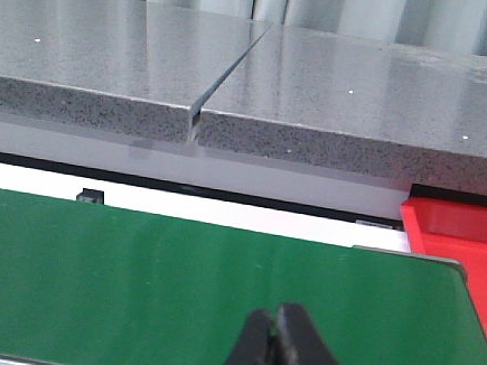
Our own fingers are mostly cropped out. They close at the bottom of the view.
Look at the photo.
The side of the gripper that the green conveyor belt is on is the left.
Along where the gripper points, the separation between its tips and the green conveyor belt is 0.16 metres.
